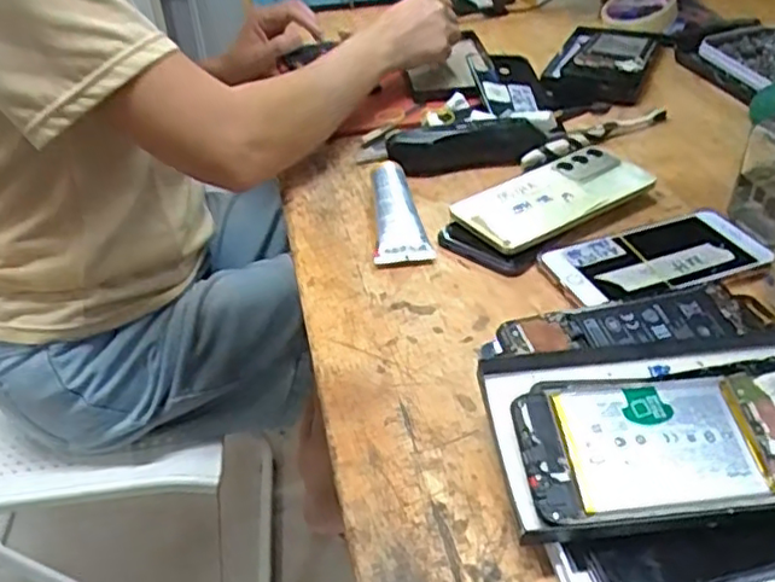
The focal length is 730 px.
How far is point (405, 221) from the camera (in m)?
0.577
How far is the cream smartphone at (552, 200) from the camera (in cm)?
58.5
